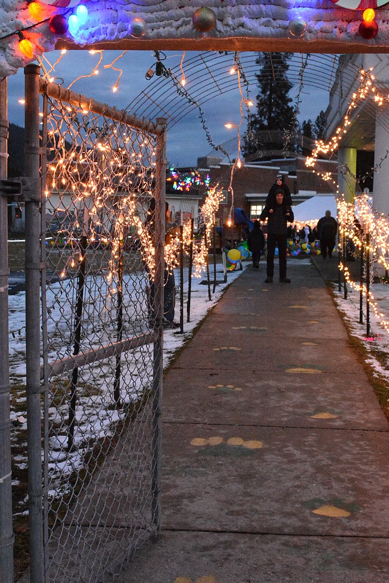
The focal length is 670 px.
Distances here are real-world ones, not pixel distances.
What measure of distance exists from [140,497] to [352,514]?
123 cm

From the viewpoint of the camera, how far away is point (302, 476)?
437 cm

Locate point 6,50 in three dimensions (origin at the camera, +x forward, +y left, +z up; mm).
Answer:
(2232, 605, 772)

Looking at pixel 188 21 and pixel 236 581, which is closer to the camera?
pixel 188 21

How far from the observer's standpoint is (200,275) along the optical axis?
18.4 metres

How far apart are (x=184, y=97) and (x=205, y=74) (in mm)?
183

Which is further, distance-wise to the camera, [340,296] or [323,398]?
[340,296]

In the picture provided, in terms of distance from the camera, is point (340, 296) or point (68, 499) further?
point (340, 296)

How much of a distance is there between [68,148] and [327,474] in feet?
9.13

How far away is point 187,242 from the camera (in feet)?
35.8

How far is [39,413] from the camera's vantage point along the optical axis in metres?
2.54

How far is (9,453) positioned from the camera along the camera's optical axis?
2.40m

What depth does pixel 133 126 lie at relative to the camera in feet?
10.9

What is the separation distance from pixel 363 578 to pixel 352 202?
13463 millimetres

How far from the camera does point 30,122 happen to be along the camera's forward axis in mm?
2485

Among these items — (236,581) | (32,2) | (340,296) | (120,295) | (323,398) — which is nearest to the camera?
(32,2)

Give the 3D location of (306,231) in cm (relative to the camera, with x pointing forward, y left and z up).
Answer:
(3269, -546, 289)

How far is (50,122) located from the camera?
2.61 meters

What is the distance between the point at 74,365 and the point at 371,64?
41.7 feet

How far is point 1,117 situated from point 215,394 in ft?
14.3

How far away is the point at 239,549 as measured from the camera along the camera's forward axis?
342cm

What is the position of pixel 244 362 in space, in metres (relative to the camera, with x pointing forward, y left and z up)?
(7.63, -0.57, -0.82)

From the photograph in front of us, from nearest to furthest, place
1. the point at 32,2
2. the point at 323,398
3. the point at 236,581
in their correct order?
the point at 32,2
the point at 236,581
the point at 323,398
